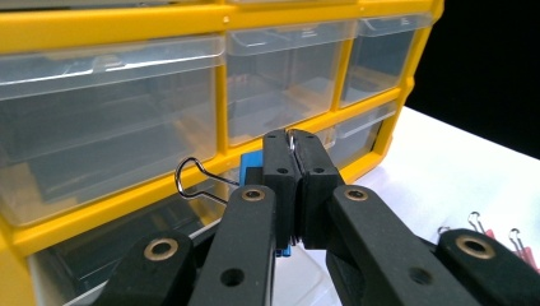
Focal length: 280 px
> How far into the scene is the point at [415, 162], counting from the camera? Say it as you would aloud.
forty-two centimetres
> Give the 3D distance separating the point at [450, 154] and the point at [196, 138]. Say it as you would aloud.
forty-three centimetres
> Between the point at [450, 154] and the point at [88, 86], what's closest to the camera?
the point at [88, 86]
> Estimate, in the real 3D scene, the distance from the point at [415, 162] to the point at [38, 131]. Say it as you would aloud.
forty-four centimetres
> Who's closer to the camera, the point at [233, 217] or the point at [38, 131]?
the point at [233, 217]
> I want to know how far the point at [55, 121] is from the camera. Say it as you would aloud.
twelve centimetres
